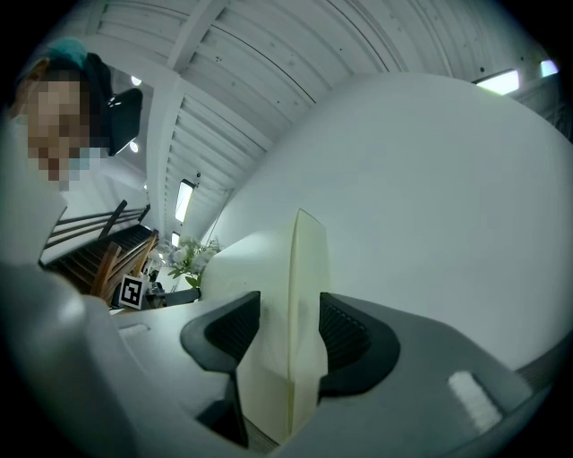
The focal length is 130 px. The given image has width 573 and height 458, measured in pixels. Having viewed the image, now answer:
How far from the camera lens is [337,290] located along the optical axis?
16.0 cm

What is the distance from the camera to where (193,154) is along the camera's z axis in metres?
1.468

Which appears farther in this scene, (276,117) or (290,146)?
(276,117)

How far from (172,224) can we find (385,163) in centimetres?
448.2

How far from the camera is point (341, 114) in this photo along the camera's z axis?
428 millimetres

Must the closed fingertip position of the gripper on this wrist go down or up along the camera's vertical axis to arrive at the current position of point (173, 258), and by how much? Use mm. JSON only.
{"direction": "down", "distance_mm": 34}

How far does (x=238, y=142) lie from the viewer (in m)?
1.345

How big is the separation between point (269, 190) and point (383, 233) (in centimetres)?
49.5

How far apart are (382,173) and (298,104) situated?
51.73 inches

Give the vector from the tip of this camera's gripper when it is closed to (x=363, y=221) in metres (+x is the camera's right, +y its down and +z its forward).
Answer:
(0.114, -0.062, 0.074)

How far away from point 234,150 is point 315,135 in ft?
4.347

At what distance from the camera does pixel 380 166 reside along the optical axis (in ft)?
0.644

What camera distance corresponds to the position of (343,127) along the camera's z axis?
36.3 cm

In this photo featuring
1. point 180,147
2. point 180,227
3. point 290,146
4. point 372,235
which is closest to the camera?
point 372,235

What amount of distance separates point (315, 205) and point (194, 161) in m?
2.076

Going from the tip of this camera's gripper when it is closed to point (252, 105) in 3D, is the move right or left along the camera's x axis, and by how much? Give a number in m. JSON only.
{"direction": "left", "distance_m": 0.339}

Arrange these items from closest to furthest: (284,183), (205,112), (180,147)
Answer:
(284,183), (205,112), (180,147)

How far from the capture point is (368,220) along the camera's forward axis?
0.574 feet

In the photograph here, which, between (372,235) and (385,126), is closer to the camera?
(372,235)

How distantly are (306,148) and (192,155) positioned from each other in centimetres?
182.4

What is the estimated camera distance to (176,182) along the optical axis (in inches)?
73.86

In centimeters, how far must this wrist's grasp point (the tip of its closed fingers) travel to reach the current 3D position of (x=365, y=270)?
10.8

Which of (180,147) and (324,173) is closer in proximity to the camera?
(324,173)

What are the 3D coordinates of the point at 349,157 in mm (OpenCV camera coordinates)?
(137, -157, 270)

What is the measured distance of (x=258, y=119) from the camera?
1093mm

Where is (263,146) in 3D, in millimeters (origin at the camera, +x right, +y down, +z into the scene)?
(-243, -780, 1168)

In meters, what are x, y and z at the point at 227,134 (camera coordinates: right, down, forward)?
(-0.688, -1.046, 1.266)
